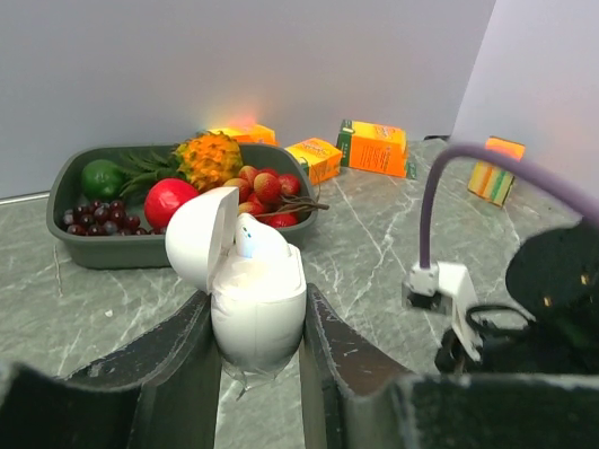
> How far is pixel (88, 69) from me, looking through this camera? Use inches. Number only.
25.3
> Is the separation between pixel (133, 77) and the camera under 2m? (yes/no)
yes
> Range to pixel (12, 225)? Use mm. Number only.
606
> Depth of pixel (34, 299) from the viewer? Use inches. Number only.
19.7
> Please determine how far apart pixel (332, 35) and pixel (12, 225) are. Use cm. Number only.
60.2
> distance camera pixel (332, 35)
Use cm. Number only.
79.4
